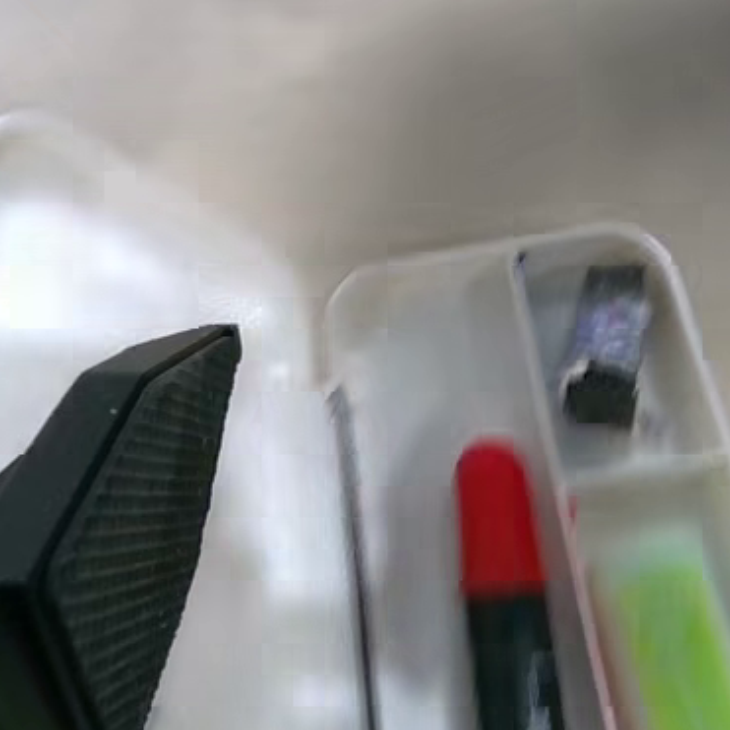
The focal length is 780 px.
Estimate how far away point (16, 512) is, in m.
0.061
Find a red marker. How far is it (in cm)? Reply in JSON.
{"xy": [510, 630], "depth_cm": 15.7}
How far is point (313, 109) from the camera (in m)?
0.230
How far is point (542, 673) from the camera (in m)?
0.154
